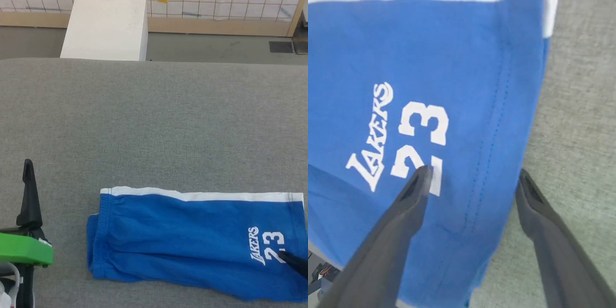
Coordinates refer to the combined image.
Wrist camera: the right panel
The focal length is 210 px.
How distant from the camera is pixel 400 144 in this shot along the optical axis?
11.4 cm

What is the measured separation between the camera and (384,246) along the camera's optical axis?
0.213ft

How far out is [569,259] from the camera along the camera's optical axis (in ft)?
0.20

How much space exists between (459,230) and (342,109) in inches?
3.88

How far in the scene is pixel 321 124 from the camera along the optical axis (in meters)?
0.13

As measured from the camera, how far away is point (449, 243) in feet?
0.36

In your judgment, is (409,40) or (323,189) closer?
(409,40)

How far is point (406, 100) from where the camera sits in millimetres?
111

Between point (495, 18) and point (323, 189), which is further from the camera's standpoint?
point (323, 189)

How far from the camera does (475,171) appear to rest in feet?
0.33

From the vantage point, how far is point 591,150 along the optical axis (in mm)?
87

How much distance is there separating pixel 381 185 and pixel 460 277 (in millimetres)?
64

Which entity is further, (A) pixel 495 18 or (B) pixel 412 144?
(B) pixel 412 144

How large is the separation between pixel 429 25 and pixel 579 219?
0.374 ft

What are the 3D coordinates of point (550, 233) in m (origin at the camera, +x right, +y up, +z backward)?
(0.029, -0.027, -0.070)

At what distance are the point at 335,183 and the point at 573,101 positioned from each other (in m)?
0.14

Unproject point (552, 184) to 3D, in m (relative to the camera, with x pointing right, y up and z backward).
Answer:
(0.040, -0.013, -0.094)
